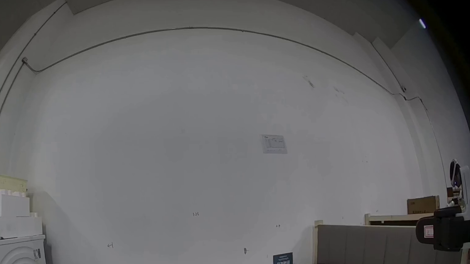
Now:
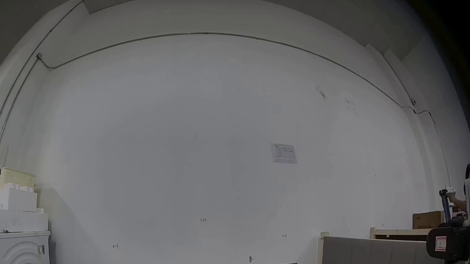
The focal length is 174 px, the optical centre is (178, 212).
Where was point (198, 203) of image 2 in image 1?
[190, 198]
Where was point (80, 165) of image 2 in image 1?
[71, 167]
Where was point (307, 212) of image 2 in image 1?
[299, 201]
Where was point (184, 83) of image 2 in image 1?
[171, 79]
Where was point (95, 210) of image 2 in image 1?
[88, 211]
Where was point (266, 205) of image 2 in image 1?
[258, 196]
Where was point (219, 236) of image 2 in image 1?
[212, 229]
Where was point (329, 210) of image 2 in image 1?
[322, 198]
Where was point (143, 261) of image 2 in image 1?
[139, 258]
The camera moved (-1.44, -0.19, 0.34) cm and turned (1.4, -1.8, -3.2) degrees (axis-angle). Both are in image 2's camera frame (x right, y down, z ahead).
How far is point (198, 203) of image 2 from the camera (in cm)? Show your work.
In image 1: (190, 198)
Lens distortion: small
Without the rotation = (190, 198) rotated by (-1.4, 1.8, 3.2) degrees = (196, 203)
Shift in x = 196 − 198 = -2 px, too small to triangulate
Depth ≈ 119.3 cm
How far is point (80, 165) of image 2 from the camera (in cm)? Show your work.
In image 1: (71, 167)
Lens distortion: too large to triangulate
Depth ≈ 131.1 cm
